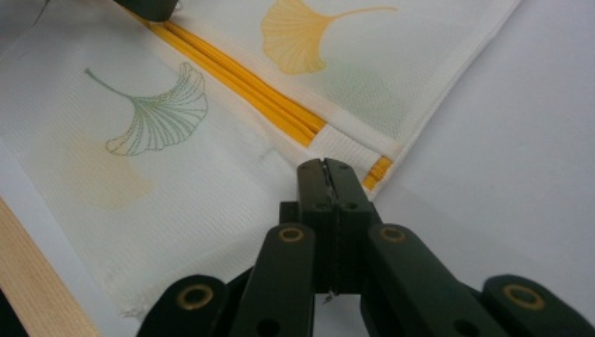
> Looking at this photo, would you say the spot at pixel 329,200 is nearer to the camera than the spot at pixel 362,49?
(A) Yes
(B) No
(A)
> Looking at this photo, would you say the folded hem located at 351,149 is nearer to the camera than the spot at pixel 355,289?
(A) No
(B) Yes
(A)
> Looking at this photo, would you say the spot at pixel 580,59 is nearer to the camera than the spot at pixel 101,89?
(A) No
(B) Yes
(B)
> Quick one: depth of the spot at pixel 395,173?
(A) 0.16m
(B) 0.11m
(B)
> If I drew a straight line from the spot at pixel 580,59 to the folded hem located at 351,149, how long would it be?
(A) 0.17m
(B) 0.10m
(B)
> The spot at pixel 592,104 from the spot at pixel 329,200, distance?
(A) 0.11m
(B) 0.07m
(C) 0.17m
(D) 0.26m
(A)
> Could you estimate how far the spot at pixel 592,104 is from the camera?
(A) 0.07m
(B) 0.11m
(B)
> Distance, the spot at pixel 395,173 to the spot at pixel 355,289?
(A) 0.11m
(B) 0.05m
(B)
